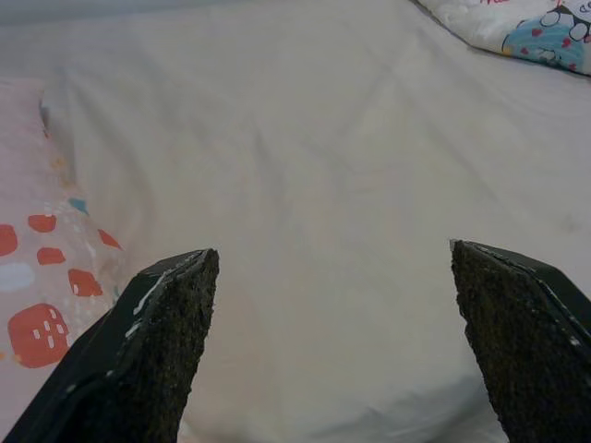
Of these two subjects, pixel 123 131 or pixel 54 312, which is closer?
pixel 54 312

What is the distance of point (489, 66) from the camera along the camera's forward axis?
0.655 meters

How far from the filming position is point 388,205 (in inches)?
18.75

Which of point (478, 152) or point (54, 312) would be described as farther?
point (478, 152)

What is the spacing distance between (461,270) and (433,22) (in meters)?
0.829

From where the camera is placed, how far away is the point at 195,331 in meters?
0.090

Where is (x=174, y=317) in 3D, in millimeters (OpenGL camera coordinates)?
(-24, -19, -76)

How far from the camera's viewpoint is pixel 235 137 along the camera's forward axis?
56.3 centimetres

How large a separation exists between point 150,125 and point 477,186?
0.485 meters

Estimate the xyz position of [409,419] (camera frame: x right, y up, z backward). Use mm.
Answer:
(108, -182, -350)

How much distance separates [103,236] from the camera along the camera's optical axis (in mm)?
392

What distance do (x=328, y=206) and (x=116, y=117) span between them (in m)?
0.379

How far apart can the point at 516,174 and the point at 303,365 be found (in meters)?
0.382

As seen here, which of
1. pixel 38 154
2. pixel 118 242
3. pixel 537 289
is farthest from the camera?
pixel 118 242

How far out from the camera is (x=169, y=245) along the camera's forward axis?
44.6 cm

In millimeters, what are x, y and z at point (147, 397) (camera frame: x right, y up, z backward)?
(-25, -30, -65)

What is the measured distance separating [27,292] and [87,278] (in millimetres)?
45

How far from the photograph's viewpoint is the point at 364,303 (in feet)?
1.298

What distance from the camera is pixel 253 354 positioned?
0.364 metres

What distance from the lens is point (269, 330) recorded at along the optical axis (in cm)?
37.9

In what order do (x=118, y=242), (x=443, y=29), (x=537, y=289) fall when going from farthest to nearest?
1. (x=443, y=29)
2. (x=118, y=242)
3. (x=537, y=289)

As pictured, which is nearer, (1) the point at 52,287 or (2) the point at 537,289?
(2) the point at 537,289

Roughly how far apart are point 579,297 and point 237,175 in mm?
473
